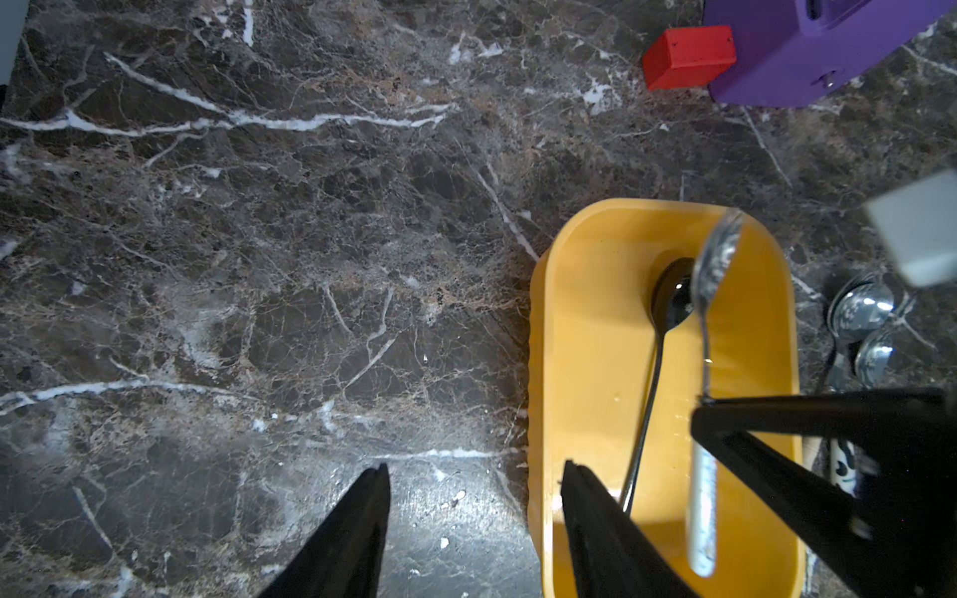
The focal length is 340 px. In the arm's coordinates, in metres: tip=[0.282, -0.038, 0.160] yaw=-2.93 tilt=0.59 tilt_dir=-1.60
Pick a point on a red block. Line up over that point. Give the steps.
Red block: at (693, 53)
Going straight down, the gripper lands at: (439, 389)
Error right in the image ≈ 0.188 m
Error up in the image ≈ 0.235 m
Image right, in the arm's axes = (cos(yaw), sin(yaw)) = (cos(-2.93), sin(-2.93)) = (-0.978, -0.210)
Image up, in the arm's axes = (-sin(yaw), cos(yaw)) = (0.210, -0.978)
Move = error right × image right + error up × image up = 0.188 × (-0.978, -0.210) + 0.235 × (0.210, -0.978) = (-0.135, -0.269) m
New position = tip + move = (0.282, -0.038) + (-0.135, -0.269) = (0.147, -0.307) m
Distance to move = √((-0.135)² + (-0.269)²) = 0.301 m
Lined up before moving (within 0.02 m)? 0.301 ≥ 0.02, so no
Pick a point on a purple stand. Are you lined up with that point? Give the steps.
Purple stand: at (805, 44)
Going straight down, the gripper lands at: (439, 389)
Error right in the image ≈ 0.251 m
Error up in the image ≈ 0.225 m
Image right, in the arm's axes = (cos(yaw), sin(yaw)) = (cos(-2.93), sin(-2.93)) = (-0.978, -0.210)
Image up, in the arm's axes = (-sin(yaw), cos(yaw)) = (0.210, -0.978)
Move = error right × image right + error up × image up = 0.251 × (-0.978, -0.210) + 0.225 × (0.210, -0.978) = (-0.198, -0.273) m
New position = tip + move = (0.282, -0.038) + (-0.198, -0.273) = (0.084, -0.311) m
Distance to move = √((-0.198)² + (-0.273)²) = 0.337 m
Lined up (within 0.02 m)? 0.337 ≥ 0.02, so no
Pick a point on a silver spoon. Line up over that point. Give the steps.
Silver spoon: at (673, 287)
Going straight down, the gripper lands at: (439, 389)
Error right in the image ≈ 0.167 m
Error up in the image ≈ 0.067 m
Image right, in the arm's axes = (cos(yaw), sin(yaw)) = (cos(-2.93), sin(-2.93)) = (-0.978, -0.210)
Image up, in the arm's axes = (-sin(yaw), cos(yaw)) = (0.210, -0.978)
Move = error right × image right + error up × image up = 0.167 × (-0.978, -0.210) + 0.067 × (0.210, -0.978) = (-0.149, -0.101) m
New position = tip + move = (0.282, -0.038) + (-0.149, -0.101) = (0.133, -0.139) m
Distance to move = √((-0.149)² + (-0.101)²) = 0.180 m
Lined up before moving (within 0.02 m)? 0.180 ≥ 0.02, so no
